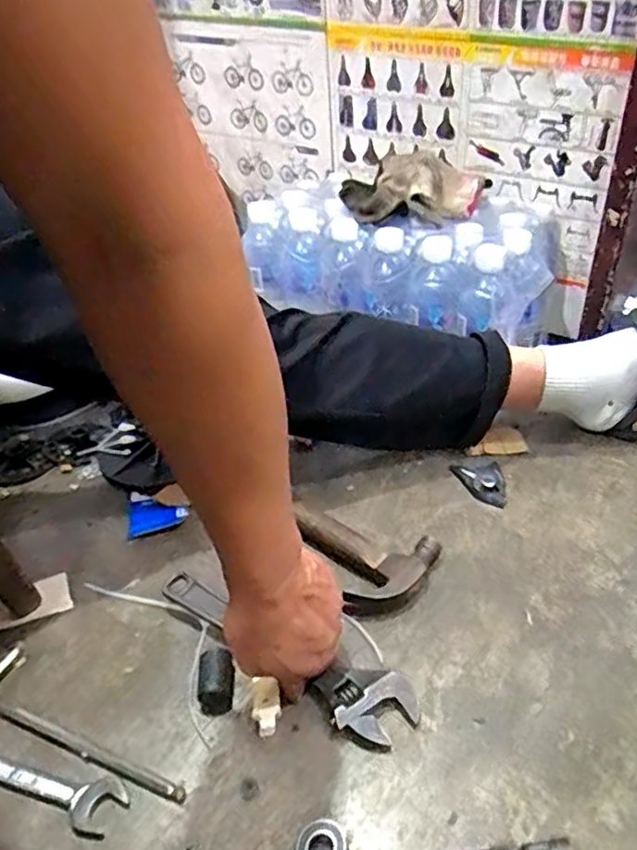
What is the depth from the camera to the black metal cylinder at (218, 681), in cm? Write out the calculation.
Edge pixels: (217, 645), (213, 717)
True size across the line of sight ≈ 5.6 cm
Apparent size = sqrt((217 - 213)^2 + (717 - 645)^2) = 72 px
Focal length ≈ 620 px
Distance = focal length * true size / apparent size = 620 * 5.6 / 72 = 48.2 cm
